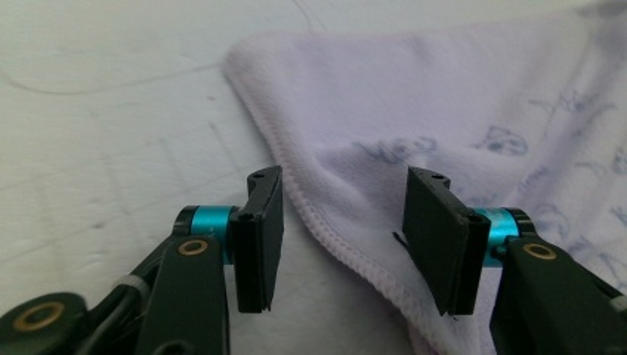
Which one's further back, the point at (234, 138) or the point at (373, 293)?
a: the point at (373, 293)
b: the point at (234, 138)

b

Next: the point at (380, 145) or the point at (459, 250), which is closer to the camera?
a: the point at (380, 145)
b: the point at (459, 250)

b

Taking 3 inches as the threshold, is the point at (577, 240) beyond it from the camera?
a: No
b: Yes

b

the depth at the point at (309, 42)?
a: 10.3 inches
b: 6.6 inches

b

